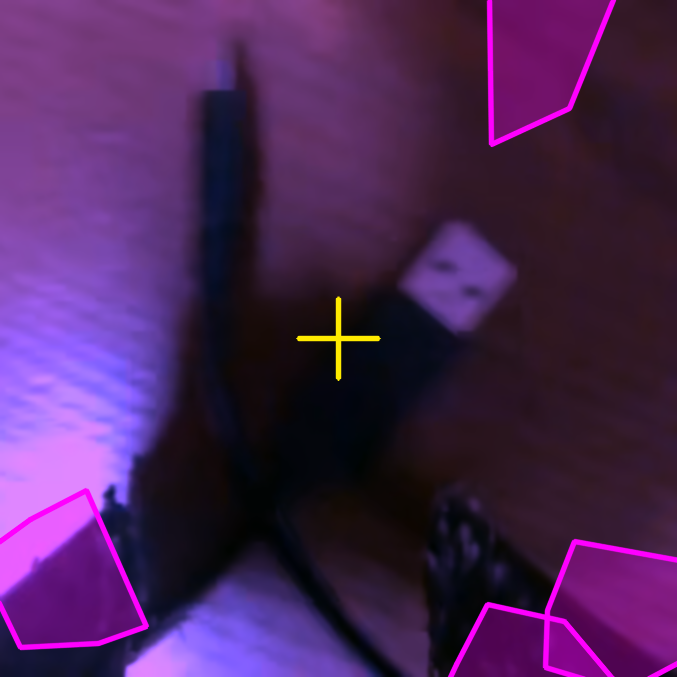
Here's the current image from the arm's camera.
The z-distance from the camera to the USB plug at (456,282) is 4 in.
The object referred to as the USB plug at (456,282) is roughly 2 in long.
